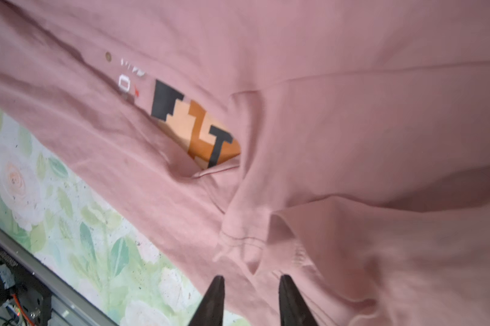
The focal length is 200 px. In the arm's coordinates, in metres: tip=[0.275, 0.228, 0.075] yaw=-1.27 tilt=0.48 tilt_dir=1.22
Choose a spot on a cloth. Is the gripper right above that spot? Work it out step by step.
Cloth: pixel (373, 87)
Going straight down, the gripper lands at: (270, 248)
Offset right in the picture ≈ 0.049 m
Offset up in the picture ≈ 0.087 m
Picture right, in the arm's axes = (cos(yaw), sin(yaw)) = (cos(-1.27), sin(-1.27)) = (0.296, -0.955)
Picture up, in the arm's axes = (-sin(yaw), cos(yaw)) = (0.955, 0.296)
Move = offset right × picture right + offset up × picture up = 0.049 × (0.296, -0.955) + 0.087 × (0.955, 0.296) = (0.098, -0.021) m
Target = tip + move = (0.275, 0.228) + (0.098, -0.021) = (0.373, 0.207) m
Distance to move = √(0.098² + (-0.021)²) = 0.100 m
Lined up (within 0.02 m)? 0.100 ≥ 0.02, so no
